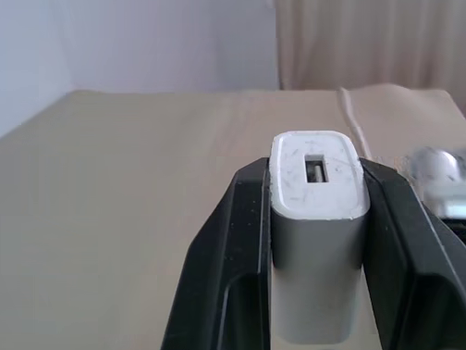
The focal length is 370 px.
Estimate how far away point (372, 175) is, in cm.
8.3
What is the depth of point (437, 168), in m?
0.347
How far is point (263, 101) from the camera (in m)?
0.728
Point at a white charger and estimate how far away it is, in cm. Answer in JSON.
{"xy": [317, 233], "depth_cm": 7.4}
